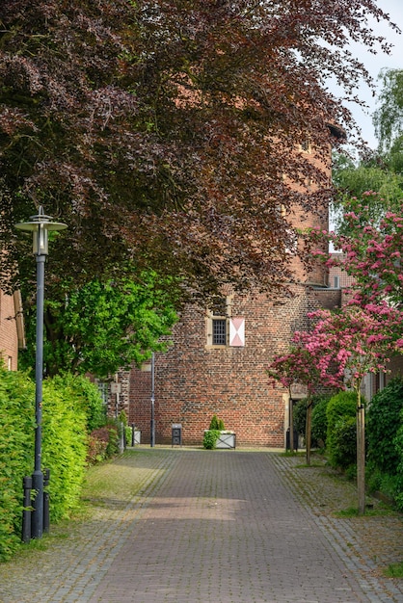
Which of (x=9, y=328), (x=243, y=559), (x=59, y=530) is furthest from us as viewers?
(x=9, y=328)

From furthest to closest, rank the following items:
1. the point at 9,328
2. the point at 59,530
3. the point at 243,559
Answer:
the point at 9,328
the point at 59,530
the point at 243,559

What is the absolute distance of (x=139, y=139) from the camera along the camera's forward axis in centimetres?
1209

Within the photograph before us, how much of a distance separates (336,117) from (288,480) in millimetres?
12002

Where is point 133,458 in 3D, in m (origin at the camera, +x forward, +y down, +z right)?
(32.88, 5.08, -2.20)

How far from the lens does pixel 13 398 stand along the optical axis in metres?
12.9

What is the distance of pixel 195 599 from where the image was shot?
29.7 feet

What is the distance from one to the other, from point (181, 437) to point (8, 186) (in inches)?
1252

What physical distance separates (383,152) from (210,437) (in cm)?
1427

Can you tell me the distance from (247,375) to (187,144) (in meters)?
33.2

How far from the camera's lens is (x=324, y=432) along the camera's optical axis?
30062 millimetres

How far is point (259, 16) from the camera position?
43.3 ft

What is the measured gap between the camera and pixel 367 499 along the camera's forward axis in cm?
1847

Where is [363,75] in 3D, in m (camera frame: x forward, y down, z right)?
(14.34, -3.20, 2.30)

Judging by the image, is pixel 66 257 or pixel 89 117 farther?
pixel 66 257

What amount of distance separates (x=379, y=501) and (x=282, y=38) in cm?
915

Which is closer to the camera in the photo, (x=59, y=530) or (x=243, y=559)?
(x=243, y=559)

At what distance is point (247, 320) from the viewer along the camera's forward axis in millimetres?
46094

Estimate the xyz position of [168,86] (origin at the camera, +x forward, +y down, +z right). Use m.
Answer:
(13.82, -2.94, -0.45)

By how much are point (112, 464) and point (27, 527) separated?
1638 centimetres

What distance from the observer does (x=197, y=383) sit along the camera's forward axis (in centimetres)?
4588

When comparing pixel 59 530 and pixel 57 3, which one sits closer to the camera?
pixel 57 3

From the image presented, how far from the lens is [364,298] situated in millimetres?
18391
